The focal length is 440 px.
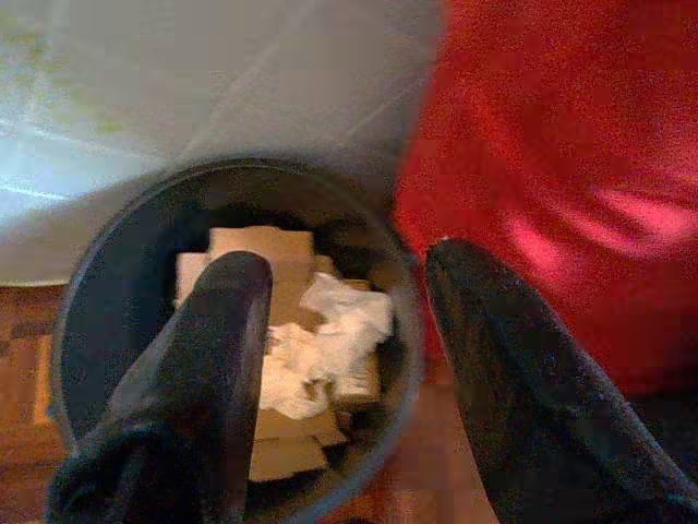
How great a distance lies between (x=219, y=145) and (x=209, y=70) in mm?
89

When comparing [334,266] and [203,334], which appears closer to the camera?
[203,334]

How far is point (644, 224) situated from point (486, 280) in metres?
0.145

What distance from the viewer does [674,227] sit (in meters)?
0.182

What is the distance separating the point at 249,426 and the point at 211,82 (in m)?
0.275

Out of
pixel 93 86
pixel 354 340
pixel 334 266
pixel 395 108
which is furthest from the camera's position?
pixel 334 266

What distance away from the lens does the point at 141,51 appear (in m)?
0.263

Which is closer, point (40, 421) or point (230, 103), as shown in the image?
point (230, 103)

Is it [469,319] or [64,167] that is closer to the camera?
[469,319]

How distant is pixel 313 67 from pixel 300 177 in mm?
109

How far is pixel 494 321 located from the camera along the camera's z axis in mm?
68

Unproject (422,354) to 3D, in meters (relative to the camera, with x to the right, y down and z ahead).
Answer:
(0.058, 0.075, 0.335)

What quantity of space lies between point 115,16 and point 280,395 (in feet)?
1.148

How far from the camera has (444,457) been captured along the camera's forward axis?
56.2 centimetres

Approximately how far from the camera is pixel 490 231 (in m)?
0.241

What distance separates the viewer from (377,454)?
1.035 ft

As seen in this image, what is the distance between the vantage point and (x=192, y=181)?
38.6 cm

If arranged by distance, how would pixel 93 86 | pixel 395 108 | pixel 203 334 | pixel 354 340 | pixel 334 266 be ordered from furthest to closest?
pixel 334 266, pixel 354 340, pixel 395 108, pixel 93 86, pixel 203 334

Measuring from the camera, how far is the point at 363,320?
41.4 centimetres

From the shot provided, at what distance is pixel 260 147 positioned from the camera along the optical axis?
14.91 inches

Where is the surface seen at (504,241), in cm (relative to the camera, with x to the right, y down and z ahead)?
(8.7, -0.8, 24.1)

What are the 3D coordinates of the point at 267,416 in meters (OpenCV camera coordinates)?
(-0.081, 0.165, 0.450)
